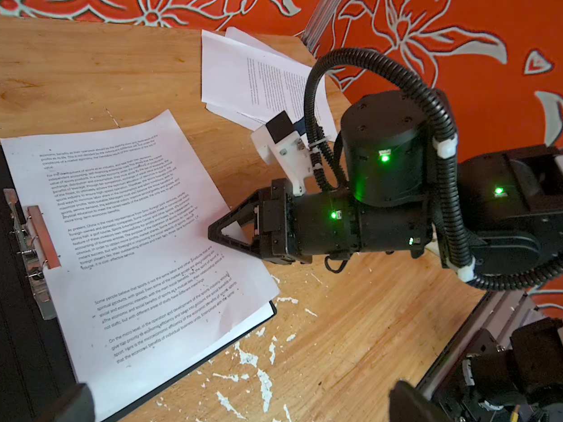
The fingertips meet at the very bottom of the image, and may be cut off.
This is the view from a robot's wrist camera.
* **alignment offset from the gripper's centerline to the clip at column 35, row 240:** Left by 20.3 cm; down by 6.3 cm.
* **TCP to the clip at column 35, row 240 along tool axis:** 20.8 cm.
